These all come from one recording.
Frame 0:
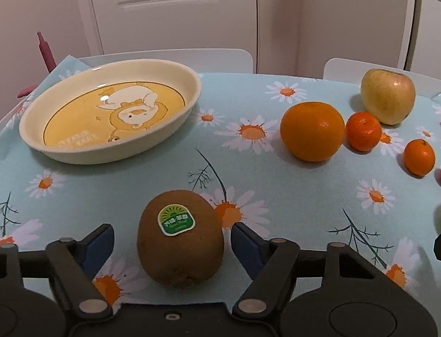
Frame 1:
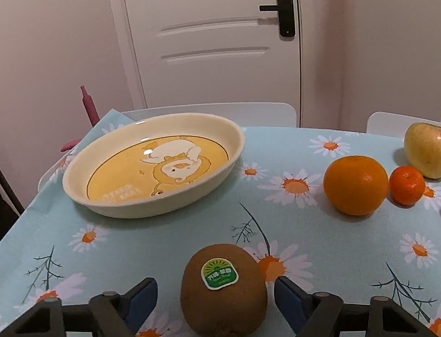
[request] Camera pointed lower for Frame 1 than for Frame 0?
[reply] no
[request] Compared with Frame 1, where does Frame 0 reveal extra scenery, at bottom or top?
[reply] bottom
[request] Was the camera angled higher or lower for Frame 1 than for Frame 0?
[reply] higher
